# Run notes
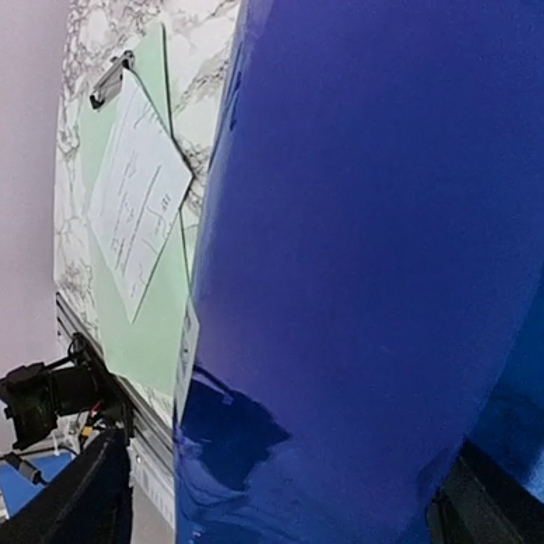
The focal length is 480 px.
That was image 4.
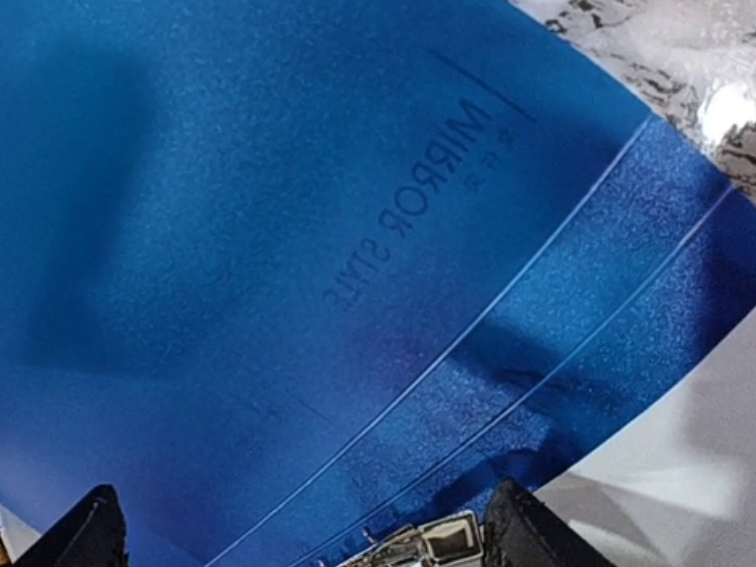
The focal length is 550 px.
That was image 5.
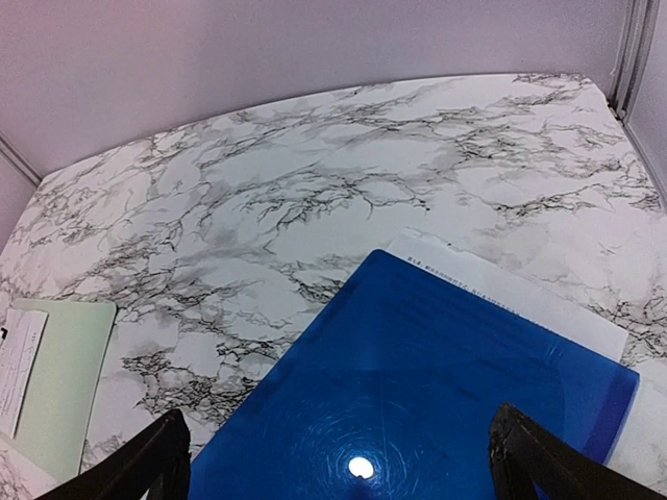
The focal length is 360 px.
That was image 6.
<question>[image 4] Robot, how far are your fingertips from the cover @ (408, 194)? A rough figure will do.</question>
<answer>13 centimeters</answer>
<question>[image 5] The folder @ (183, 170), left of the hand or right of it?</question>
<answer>left</answer>
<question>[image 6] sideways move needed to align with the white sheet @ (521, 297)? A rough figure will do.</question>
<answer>14 centimeters to the right</answer>
